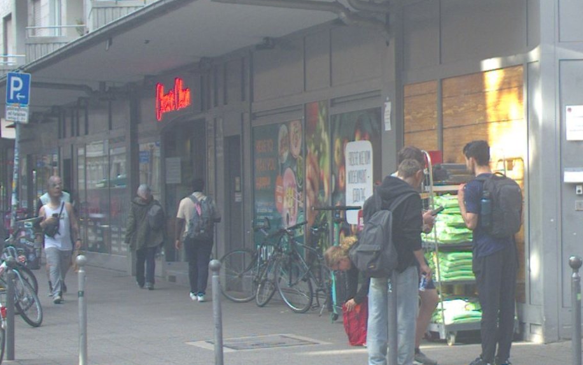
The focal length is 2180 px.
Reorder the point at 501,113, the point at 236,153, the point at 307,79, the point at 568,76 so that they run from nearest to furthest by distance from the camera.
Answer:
the point at 568,76 < the point at 501,113 < the point at 307,79 < the point at 236,153

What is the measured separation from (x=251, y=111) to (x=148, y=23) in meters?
3.76

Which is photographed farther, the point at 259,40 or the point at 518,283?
the point at 259,40

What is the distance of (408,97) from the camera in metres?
23.2

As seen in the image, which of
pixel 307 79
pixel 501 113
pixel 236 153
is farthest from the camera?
pixel 236 153

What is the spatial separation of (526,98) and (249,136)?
470 inches

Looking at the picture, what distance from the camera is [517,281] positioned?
16838 mm

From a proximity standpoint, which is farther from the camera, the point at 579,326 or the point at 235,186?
the point at 235,186

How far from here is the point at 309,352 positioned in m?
19.6

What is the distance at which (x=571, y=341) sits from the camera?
18944mm

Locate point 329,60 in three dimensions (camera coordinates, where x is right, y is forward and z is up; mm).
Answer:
(463, 26704, 1475)

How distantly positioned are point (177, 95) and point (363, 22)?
12.9 m

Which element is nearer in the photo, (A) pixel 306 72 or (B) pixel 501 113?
(B) pixel 501 113

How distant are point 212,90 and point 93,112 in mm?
13183

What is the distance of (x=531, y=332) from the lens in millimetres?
16951

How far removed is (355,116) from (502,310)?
29.6ft

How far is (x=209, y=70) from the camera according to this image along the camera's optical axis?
3322 centimetres

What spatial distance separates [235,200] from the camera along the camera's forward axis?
2928 cm

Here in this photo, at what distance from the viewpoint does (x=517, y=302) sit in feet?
55.2

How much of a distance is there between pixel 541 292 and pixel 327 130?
7.56m

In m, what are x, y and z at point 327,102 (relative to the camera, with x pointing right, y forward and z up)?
(0.44, 26.68, 0.97)

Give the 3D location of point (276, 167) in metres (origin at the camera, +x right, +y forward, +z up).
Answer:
(-0.21, 29.65, 0.21)

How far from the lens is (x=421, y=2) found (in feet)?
75.3
